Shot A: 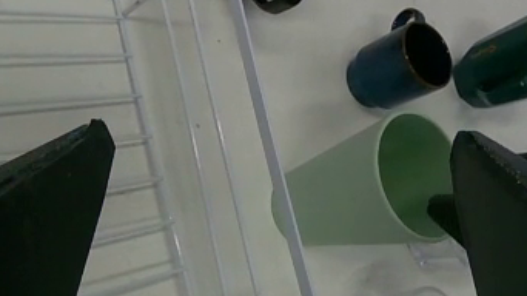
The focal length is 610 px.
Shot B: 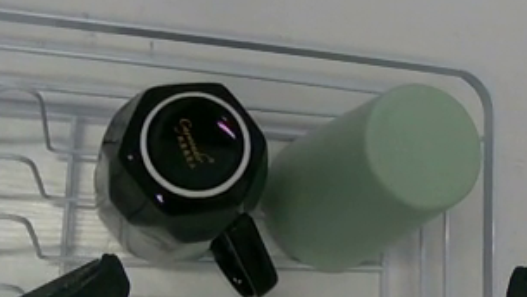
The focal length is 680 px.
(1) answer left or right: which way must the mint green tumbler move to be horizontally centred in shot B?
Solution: left
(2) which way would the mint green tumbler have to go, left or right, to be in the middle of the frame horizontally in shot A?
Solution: left
